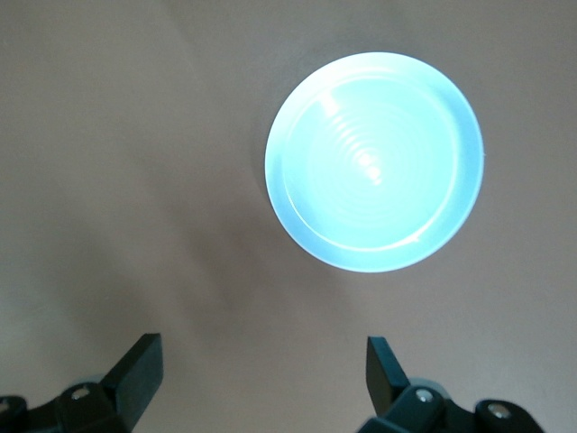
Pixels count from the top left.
Looking through the camera, the plate at (374, 162) is about 31 cm away.
Looking through the camera, the point at (499, 85) is about 29 cm away.
Looking through the camera, the point at (228, 138) is about 31 cm away.
Looking through the camera, the point at (306, 196) is about 31 cm away.
